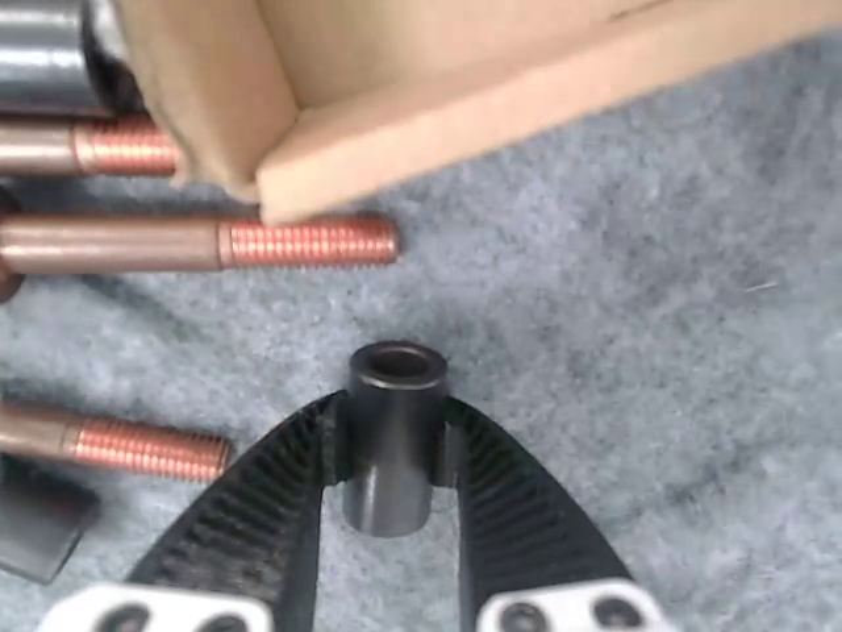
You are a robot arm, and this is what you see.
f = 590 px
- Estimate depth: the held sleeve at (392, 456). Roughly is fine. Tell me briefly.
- The z-distance from the camera to the held sleeve at (392, 456) is 11 cm.
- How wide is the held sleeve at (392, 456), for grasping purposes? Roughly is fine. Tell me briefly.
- To fit around the held sleeve at (392, 456), the fingers should spread 2 cm.
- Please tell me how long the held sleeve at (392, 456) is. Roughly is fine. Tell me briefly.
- Measured along its longest side, the held sleeve at (392, 456) is about 4 cm.
